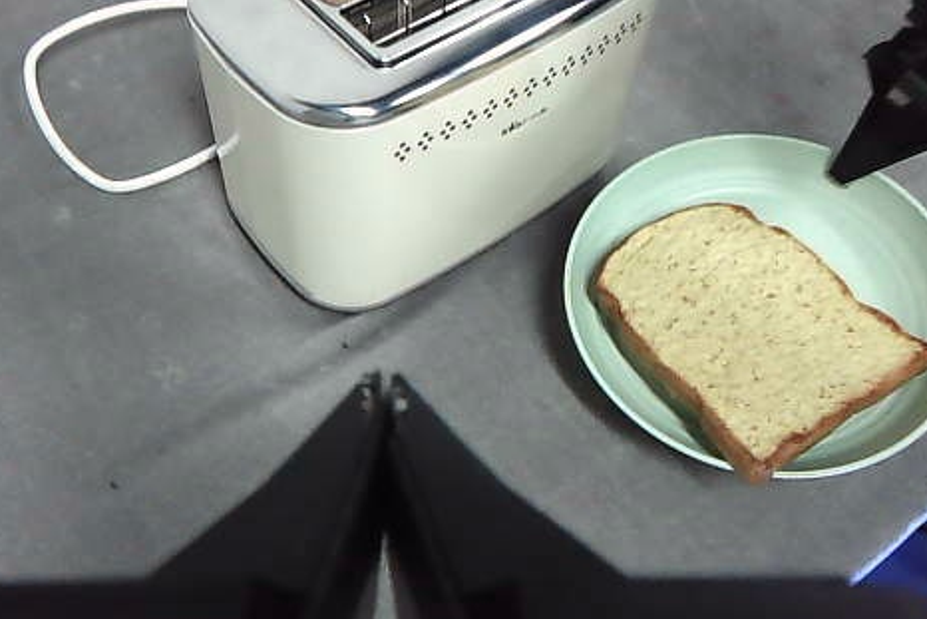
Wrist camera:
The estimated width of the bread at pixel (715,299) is 14.6 cm.
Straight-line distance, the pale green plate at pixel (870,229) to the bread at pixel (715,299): 10.8 cm.
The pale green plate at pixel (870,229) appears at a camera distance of 52.3 cm.
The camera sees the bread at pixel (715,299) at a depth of 49.8 cm.
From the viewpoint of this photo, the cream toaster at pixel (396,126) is 41.4 cm away.
